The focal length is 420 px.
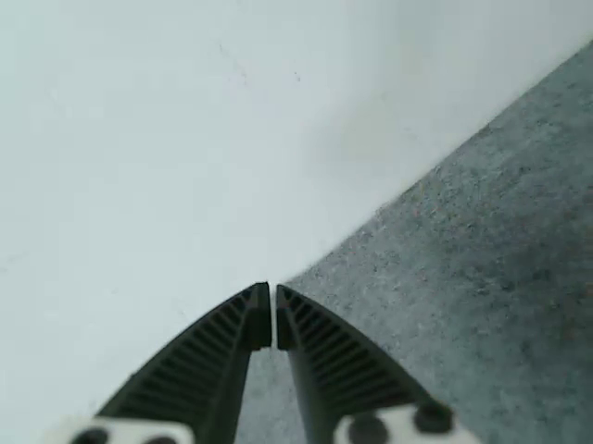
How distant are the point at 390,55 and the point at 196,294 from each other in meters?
0.253

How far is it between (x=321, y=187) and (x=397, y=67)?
104mm

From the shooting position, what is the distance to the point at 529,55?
302mm

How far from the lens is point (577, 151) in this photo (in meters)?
0.256

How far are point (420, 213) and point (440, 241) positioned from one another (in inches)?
1.20

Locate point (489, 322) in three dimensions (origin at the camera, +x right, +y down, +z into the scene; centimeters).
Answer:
(11.2, 5.8, 24.2)

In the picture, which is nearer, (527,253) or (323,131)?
(527,253)

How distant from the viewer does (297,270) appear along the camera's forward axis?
1.187ft

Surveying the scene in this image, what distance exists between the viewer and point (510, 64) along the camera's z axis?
305mm

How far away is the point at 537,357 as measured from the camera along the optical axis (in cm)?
21.9

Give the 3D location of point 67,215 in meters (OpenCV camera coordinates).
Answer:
(-0.162, -0.005, 0.298)

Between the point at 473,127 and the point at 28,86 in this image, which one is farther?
the point at 473,127

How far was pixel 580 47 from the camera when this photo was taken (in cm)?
28.6

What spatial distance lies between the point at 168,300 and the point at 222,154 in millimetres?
151

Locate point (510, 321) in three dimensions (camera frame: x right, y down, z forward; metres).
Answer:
(0.121, 0.056, 0.235)

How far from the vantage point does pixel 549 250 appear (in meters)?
0.240

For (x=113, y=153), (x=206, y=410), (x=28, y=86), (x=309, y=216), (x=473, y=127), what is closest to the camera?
(x=206, y=410)

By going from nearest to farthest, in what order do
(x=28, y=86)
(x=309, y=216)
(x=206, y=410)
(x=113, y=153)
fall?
(x=206, y=410), (x=28, y=86), (x=113, y=153), (x=309, y=216)

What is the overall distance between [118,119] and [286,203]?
0.138 m

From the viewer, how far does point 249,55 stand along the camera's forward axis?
0.869ft

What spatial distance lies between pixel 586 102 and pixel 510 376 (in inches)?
7.06

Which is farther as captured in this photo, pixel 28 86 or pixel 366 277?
pixel 366 277

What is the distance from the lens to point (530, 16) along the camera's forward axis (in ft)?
0.981
